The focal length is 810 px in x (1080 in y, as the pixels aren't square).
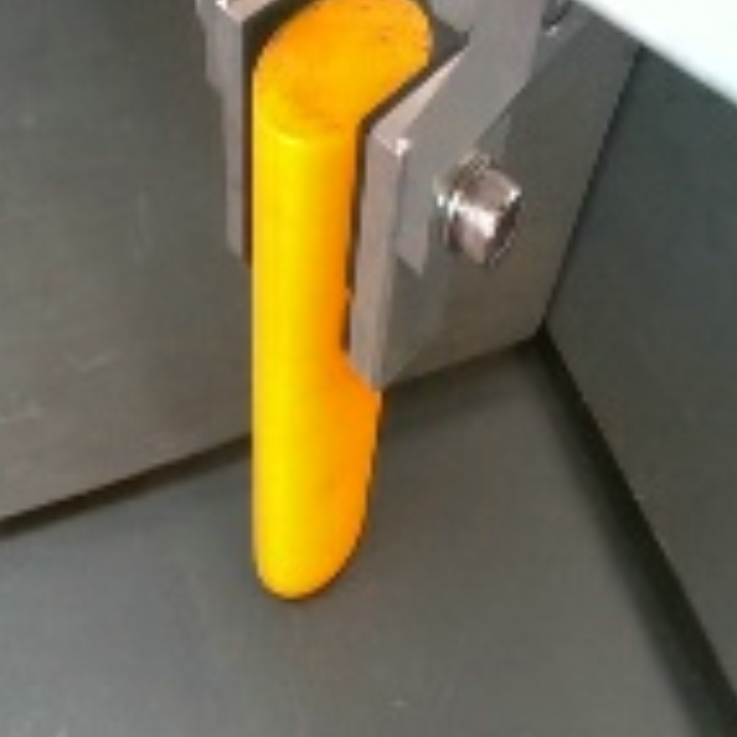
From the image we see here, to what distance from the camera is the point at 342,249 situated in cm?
13.1

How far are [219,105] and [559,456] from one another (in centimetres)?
11.3

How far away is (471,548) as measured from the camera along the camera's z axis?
0.681ft

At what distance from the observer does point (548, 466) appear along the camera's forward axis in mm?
222

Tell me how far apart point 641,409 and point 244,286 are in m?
0.103

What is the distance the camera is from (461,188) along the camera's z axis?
0.115 m

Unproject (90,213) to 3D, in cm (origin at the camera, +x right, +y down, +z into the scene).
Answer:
(-6.7, -2.8, 19.2)

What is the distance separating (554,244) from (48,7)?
139mm

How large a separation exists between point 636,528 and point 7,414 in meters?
0.161

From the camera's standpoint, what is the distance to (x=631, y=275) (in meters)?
0.221

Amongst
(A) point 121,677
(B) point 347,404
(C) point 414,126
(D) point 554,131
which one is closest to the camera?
(C) point 414,126

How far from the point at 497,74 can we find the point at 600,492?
0.438 ft

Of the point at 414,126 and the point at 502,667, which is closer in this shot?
the point at 414,126

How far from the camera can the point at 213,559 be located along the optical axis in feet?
0.653

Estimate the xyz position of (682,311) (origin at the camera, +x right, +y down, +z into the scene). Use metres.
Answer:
(0.077, -0.010, 0.211)

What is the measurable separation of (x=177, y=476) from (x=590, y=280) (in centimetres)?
11.9

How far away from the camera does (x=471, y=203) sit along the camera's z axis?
0.372 ft

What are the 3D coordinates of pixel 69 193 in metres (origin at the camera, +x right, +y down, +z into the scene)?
(-0.072, -0.032, 0.190)

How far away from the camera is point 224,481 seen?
0.692 feet

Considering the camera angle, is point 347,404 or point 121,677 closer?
point 347,404

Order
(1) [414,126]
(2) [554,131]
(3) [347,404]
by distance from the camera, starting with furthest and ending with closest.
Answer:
1. (2) [554,131]
2. (3) [347,404]
3. (1) [414,126]

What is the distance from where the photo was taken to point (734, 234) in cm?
20.8

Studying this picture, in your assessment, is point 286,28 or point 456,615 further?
point 456,615
